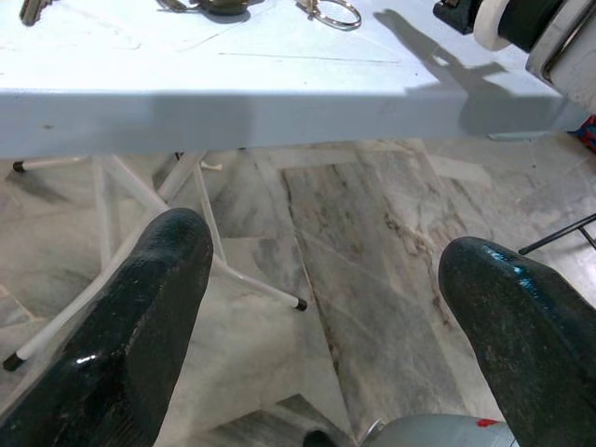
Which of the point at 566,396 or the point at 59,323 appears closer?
the point at 566,396

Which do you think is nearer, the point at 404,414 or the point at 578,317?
the point at 578,317

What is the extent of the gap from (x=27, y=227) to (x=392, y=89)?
0.921 meters

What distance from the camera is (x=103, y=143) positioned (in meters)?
0.200

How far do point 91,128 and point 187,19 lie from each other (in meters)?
0.100

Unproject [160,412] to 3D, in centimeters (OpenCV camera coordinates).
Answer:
(-2.7, 3.6, 7.2)

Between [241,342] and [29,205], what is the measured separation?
1.948ft

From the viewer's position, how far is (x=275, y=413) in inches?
32.05

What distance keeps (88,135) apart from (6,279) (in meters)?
0.812

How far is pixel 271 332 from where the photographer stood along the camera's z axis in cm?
89.0

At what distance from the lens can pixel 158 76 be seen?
0.659 feet

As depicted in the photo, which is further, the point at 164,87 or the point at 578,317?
the point at 164,87

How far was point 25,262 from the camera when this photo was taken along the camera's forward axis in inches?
32.40

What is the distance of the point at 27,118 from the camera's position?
0.175 meters

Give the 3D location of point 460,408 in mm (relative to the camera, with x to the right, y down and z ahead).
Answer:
(387, 449, 930)

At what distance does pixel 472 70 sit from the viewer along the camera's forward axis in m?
0.304

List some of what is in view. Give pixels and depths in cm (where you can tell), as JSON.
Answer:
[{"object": "dark-headed key", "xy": [212, 6]}, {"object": "grey marbled floor", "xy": [372, 280], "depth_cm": 105.2}, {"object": "metal ring", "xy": [331, 12]}, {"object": "tabletop stand white legs", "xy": [255, 283], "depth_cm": 86.3}]

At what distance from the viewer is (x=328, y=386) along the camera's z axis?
866 millimetres
